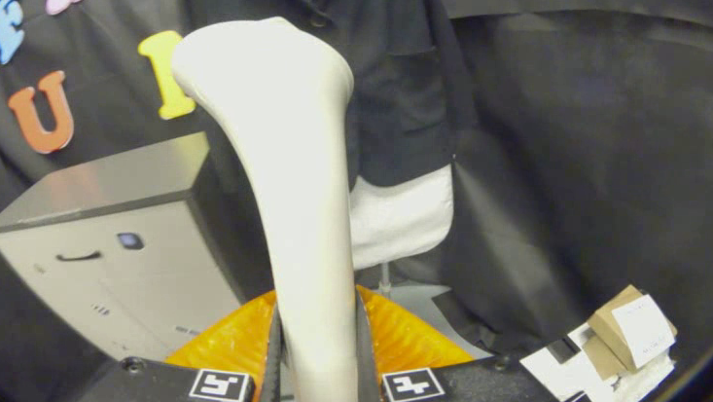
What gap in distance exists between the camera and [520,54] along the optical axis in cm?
57.7

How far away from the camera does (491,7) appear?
21.75 inches

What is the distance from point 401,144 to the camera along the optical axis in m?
0.51

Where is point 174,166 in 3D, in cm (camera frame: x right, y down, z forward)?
(-30.4, -5.9, 46.1)

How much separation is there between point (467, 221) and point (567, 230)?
476 millimetres

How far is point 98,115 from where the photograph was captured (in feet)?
2.33

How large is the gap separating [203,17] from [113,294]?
23.29 inches

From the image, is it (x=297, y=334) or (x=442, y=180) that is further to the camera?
(x=442, y=180)

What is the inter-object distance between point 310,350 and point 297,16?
0.47 m

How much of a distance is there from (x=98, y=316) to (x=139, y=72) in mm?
790

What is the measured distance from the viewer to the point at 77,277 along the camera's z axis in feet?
1.29

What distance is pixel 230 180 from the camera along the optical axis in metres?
0.50

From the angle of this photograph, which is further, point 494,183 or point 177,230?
point 494,183

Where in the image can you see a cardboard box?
[629, 327]

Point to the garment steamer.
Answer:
(287, 201)

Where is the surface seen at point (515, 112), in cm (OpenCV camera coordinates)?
(41.8, -24.7, 70.8)

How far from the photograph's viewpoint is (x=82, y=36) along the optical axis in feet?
1.77

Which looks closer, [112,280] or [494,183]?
[112,280]

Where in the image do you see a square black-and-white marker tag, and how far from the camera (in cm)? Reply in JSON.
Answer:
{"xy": [221, 384], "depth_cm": 6.5}

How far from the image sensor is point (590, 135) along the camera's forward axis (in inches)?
20.43
